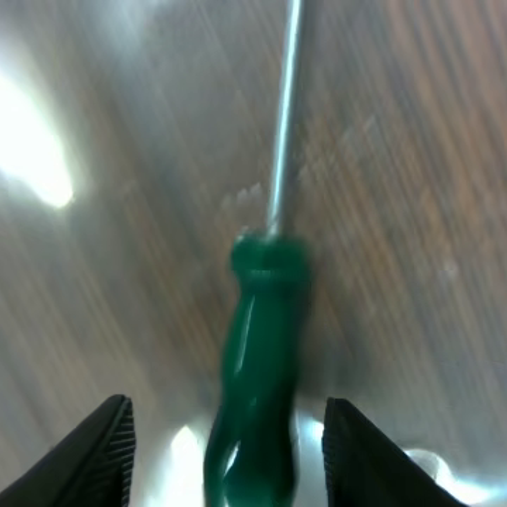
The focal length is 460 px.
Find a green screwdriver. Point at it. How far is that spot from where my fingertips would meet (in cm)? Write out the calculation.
Where the fingertips would meet: at (228, 419), depth: about 9.5 cm
Green screwdriver: at (248, 464), depth: about 9.7 cm
Ahead = object depth - fingertip depth = 9.7 - 9.5 = 0.2 cm
Right of the fingertips: about 0.4 cm
Down from the fingertips: about 1.0 cm
Total distance = sqrt(ahead^2 + right^2 + down^2) = sqrt(0.2^2 + 0.4^2 + 1.0^2) = 1.1 cm
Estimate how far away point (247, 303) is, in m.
0.096
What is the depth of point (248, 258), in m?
0.097
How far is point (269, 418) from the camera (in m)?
0.097
